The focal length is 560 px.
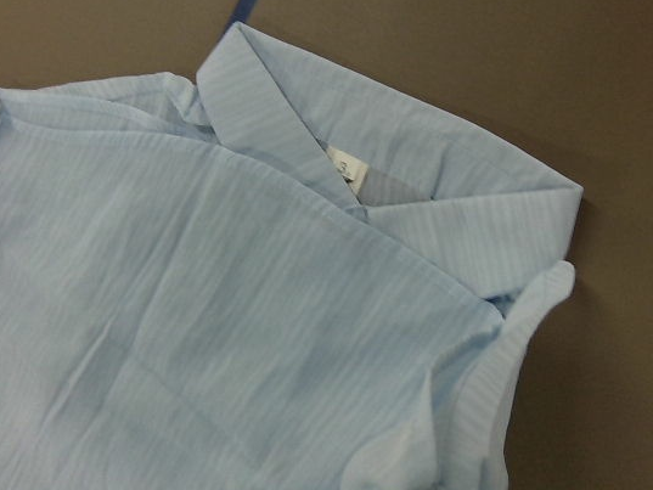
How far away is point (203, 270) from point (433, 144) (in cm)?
14.9

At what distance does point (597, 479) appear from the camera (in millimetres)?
283

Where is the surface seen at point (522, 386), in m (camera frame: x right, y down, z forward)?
(0.101, 0.072, 0.289)

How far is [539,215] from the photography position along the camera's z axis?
0.910 feet

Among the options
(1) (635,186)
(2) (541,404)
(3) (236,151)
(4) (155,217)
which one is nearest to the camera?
(1) (635,186)

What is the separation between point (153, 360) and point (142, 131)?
0.448 feet

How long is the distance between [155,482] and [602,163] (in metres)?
0.315

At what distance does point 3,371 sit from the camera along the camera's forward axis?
37.9cm

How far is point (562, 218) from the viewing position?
27.5 centimetres

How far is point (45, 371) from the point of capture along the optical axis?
0.369 meters

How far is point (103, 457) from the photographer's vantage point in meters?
0.363

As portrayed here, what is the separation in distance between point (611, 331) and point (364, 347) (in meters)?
0.125

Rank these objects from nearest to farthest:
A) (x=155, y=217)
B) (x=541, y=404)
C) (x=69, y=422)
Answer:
1. (x=541, y=404)
2. (x=155, y=217)
3. (x=69, y=422)

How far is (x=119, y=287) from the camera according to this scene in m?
0.346

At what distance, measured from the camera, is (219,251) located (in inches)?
12.76

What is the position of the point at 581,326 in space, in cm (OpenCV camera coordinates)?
(12.7, 4.1, 27.8)

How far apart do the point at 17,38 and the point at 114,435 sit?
256mm

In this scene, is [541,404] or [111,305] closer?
[541,404]

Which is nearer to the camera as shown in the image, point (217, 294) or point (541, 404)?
point (541, 404)

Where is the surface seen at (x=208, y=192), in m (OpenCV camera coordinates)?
(-0.067, -0.030, 0.321)

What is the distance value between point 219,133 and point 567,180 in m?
0.185

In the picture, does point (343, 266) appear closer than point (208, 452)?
Yes

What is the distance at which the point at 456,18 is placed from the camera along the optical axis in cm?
28.1
